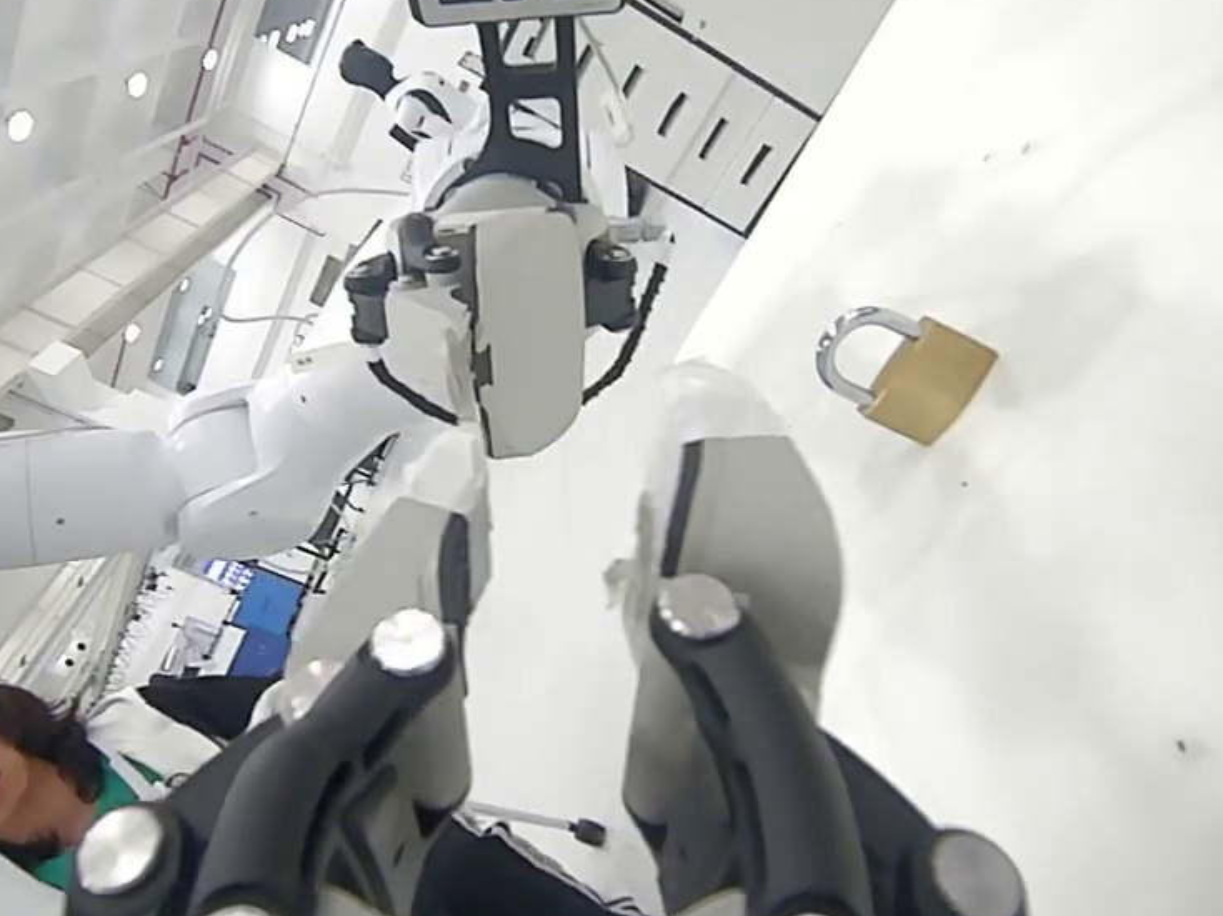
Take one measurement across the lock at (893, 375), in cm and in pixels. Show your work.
Actual span ≈ 4.5 cm
Edges: (870, 421), (925, 316)
Span in the image = √((925 - 870)² + (421 - 316)²) = 119 px
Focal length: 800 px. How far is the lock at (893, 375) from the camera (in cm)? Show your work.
Distance = focal length × actual span / span in the image = 800 × 4.5 / 119 = 30.3 cm
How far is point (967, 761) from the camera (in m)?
0.245
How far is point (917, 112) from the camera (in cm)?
42.0
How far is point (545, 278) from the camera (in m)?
0.198
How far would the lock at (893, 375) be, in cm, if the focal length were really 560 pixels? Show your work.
Distance = focal length × actual span / span in the image = 560 × 4.5 / 119 = 21.2 cm
